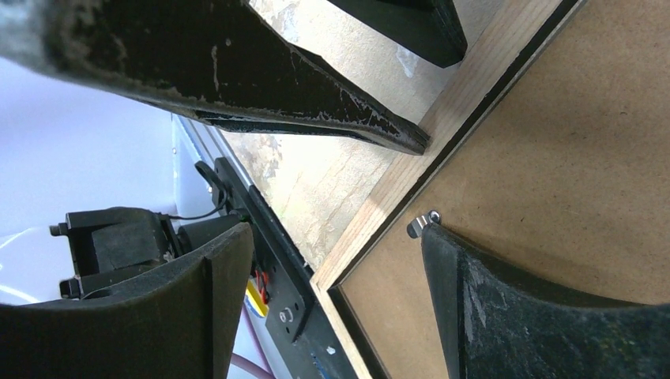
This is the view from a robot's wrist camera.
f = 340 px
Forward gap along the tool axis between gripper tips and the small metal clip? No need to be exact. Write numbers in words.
Six millimetres.
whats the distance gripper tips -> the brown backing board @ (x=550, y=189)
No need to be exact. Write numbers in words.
Eighty-two millimetres.
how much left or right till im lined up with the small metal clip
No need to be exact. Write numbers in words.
Forty-two millimetres to the right.
